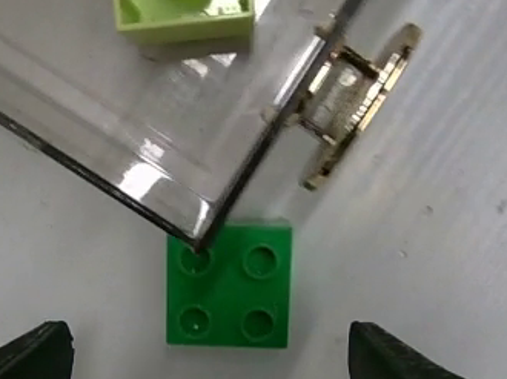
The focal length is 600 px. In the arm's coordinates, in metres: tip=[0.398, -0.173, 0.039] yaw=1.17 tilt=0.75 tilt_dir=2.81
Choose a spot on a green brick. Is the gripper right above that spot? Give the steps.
Green brick: at (226, 290)
Spot straight below the gripper: (206, 332)
Offset right in the image ≈ 0.005 m
Offset up in the image ≈ 0.011 m
Image right, in the arm's axes = (cos(yaw), sin(yaw)) = (cos(1.17), sin(1.17)) = (0.390, 0.921)
Image up, in the arm's axes = (-sin(yaw), cos(yaw)) = (-0.921, 0.390)
Move = offset right × image right + offset up × image up = 0.005 × (0.390, 0.921) + 0.011 × (-0.921, 0.390) = (-0.008, 0.009) m
Target = tip + move = (0.398, -0.173) + (-0.008, 0.009) = (0.390, -0.164) m
Length of the move = √((-0.008)² + 0.009²) = 0.012 m
Lined up (within 0.02 m)? 0.012 < 0.02, so yes
